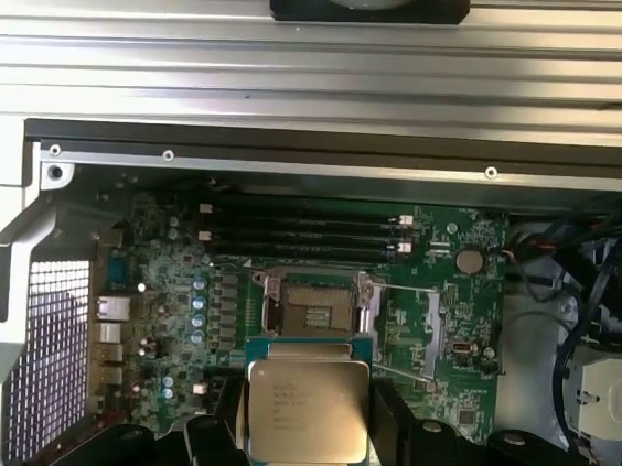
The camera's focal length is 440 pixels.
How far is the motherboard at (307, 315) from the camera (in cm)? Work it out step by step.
Physical size: about 28.6 cm
Opposite edges: (129, 312), (499, 319)
Size in pixels = sqrt((499 - 129)^2 + (319 - 312)^2) = 370 px
Distance = focal length * physical size / size in pixels = 440 * 28.6 / 370 = 34.0 cm
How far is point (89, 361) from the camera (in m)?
0.315
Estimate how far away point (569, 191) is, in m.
0.199
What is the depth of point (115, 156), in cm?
18.9
